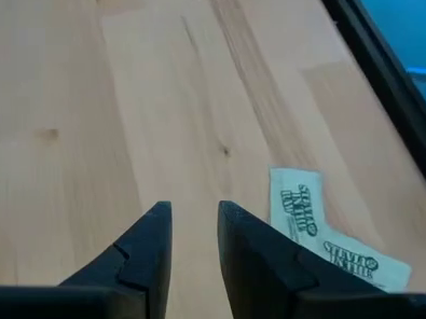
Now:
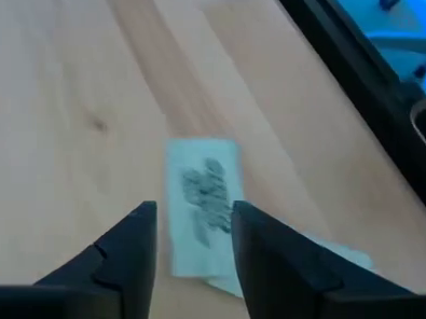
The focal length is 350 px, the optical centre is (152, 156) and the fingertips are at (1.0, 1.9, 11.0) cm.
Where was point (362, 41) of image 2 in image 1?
[425, 108]
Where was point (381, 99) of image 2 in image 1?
out of view
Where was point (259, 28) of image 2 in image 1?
[344, 92]
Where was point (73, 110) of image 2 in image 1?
[207, 138]
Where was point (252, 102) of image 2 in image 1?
[335, 147]
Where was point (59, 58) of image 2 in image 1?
[198, 99]
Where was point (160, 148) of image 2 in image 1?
[266, 172]
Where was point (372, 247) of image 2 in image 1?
[414, 260]
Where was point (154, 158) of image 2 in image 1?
[262, 179]
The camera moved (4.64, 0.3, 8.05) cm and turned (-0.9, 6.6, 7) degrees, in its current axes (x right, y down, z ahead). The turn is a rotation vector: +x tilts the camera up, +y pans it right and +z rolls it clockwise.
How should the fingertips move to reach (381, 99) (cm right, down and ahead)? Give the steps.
Match in image 1: out of view, so can't triangulate
Depth ≈ 16.9 cm
Right of the camera ≈ 11.2 cm
Down from the camera ≈ -2.8 cm
Offset = (right, down, depth) - fingertips = (11.2, -2.8, 16.9) - (1.0, 1.9, 11.0) = (10.2, -4.7, 5.9) cm
Between the fingers? no
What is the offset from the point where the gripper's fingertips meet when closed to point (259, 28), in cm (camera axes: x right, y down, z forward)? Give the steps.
Match in image 1: (344, 92)
Lens distortion: small
Corrected for the turn = (344, 92) rotated by (0.9, -6.6, -7) degrees = (286, 70)
Shift in y = 70 - 28 = 42 px
Pixels from centre = 70 - 156 = -86 px
Depth = (focal length · move down - pixels from centre · move ahead) / shift = (350 · 0.3 - (-86) · 8.05) / 42 = (105 - (-692.3)) / 42 = 797.3 / 42 = 19.0 cm
Right of the camera = (x - centre x) · depth / focal length = (259 - 152) · 19.0 / 350 = 5.8 cm
Down from the camera = (y - centre y) · depth / focal length = (28 - 156) · 19.0 / 350 = -6.9 cm
Offset = (right, down, depth) - fingertips = (5.8, -6.9, 19.0) - (1.0, 1.9, 11.0) = (4.8, -8.8, 8.0) cm
Between the fingers? no
